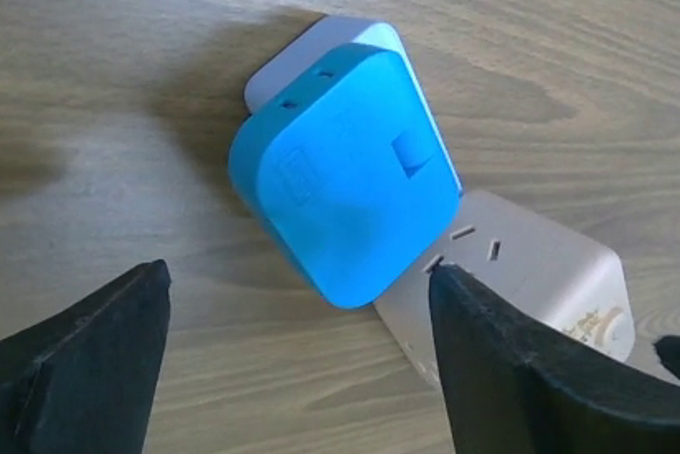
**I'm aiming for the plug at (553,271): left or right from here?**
Right

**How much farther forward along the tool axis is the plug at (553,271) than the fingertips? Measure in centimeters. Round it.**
2cm

